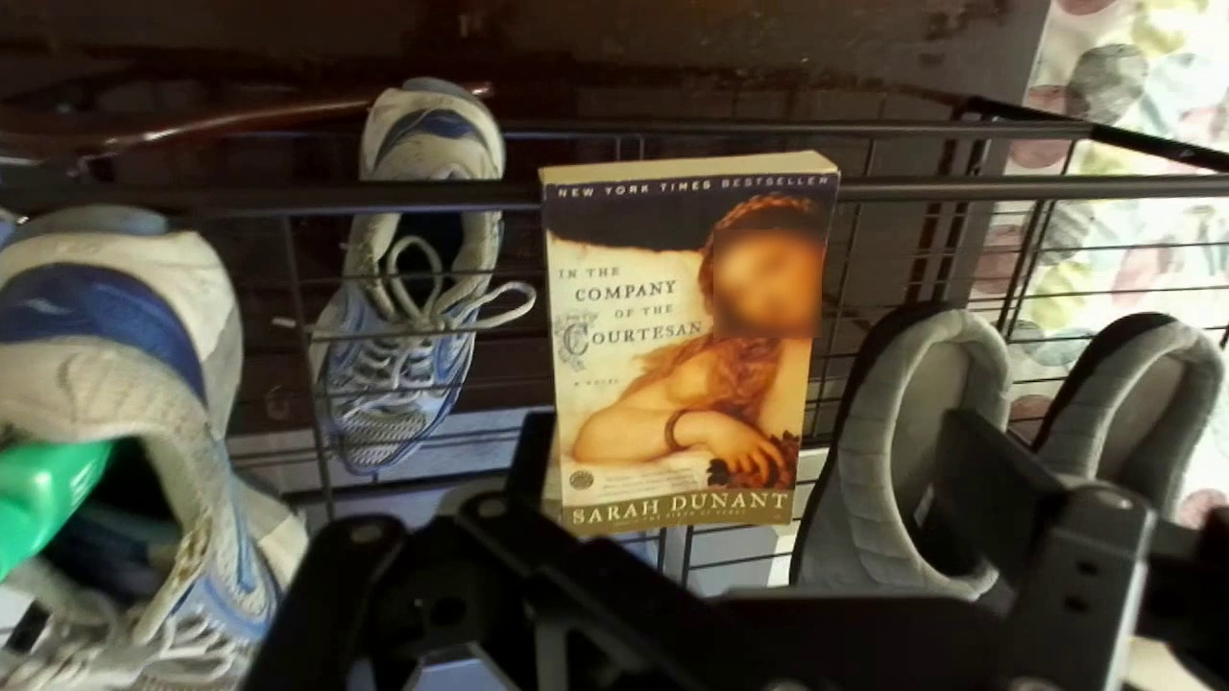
Comparing how far the book and the sneaker at x=390, y=372 are from the camera, the farther is the sneaker.
The span of the book from edge to edge is 13.2cm.
Measured in 3D, the distance from the green bottle at x=49, y=471 to the sneaker at x=390, y=372 is 24.0cm.
